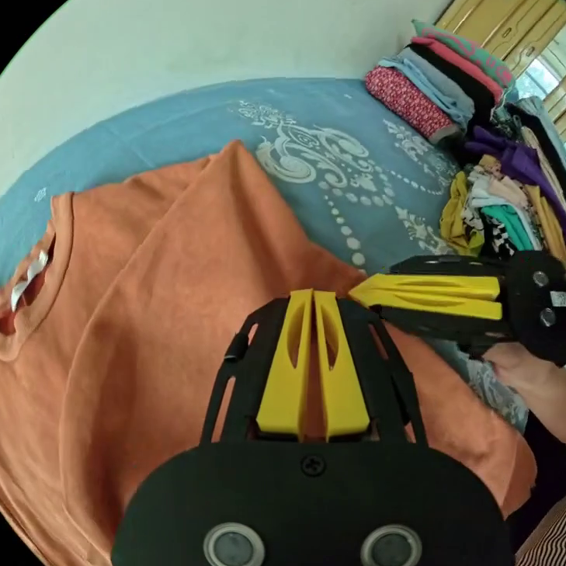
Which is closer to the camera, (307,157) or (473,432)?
(473,432)

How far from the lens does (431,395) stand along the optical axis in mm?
180

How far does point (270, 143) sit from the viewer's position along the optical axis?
0.31m

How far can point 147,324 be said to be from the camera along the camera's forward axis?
0.16 metres

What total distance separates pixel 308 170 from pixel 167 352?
289 millimetres

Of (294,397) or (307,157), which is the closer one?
(294,397)

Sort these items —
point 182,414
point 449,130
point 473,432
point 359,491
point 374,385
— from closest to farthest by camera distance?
point 359,491
point 374,385
point 182,414
point 473,432
point 449,130

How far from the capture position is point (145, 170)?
0.23m

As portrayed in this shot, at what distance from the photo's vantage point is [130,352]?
0.15 m

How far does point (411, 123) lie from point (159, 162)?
0.76m

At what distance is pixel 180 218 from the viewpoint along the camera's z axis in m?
0.20

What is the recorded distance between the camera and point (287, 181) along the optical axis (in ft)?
0.91

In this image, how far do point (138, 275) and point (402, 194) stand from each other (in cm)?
40.8

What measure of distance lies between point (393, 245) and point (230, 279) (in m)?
0.22

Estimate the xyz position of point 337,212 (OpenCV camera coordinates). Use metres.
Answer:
(0.070, -0.094, 0.274)

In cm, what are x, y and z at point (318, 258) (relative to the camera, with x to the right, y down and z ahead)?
(3.4, -2.3, 20.7)

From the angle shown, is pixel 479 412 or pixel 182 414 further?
pixel 479 412

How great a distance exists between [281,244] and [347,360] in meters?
0.15

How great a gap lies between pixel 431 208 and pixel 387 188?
0.361 ft

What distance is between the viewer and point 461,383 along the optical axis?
184mm

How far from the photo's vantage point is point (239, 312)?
0.581ft

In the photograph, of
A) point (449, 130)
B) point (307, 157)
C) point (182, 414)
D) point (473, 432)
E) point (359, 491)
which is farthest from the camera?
point (449, 130)

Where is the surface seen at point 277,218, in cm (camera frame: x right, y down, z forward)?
(-0.6, -6.4, 21.4)
